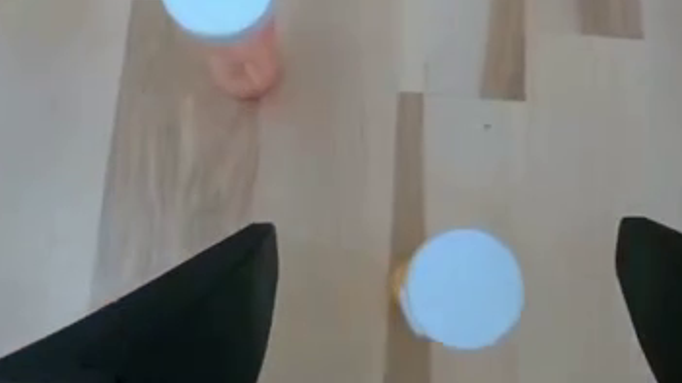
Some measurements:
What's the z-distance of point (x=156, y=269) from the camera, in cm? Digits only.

20.1

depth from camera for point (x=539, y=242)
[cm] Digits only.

20.6

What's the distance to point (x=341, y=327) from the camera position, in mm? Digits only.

201

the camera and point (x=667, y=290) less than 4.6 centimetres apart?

No

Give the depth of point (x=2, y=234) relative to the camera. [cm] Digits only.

20.0

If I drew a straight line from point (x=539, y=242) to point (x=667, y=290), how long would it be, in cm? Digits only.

12.0

